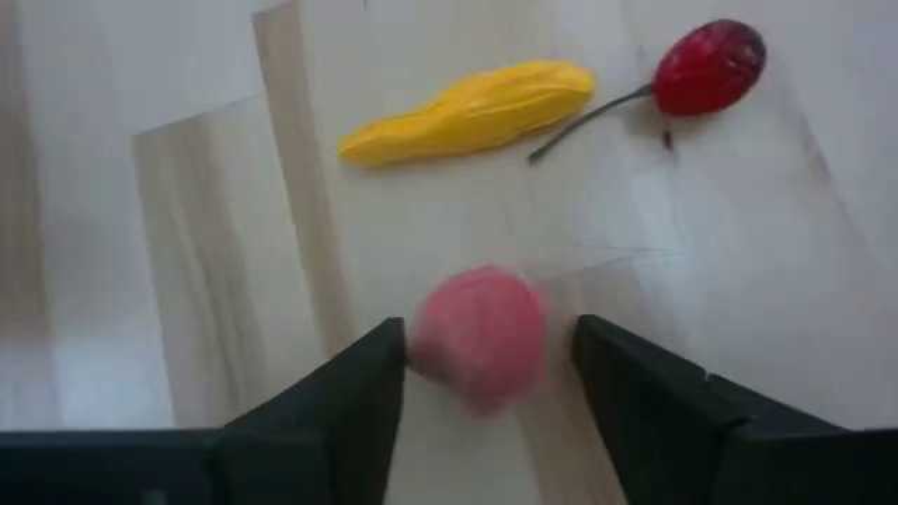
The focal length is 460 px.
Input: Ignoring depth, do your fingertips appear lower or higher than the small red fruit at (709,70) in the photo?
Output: lower
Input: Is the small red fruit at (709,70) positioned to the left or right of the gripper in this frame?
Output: right
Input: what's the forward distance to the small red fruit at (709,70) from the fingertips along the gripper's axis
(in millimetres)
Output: 9
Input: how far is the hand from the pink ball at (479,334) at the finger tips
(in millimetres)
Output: 16
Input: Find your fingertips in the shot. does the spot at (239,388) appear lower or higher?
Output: lower
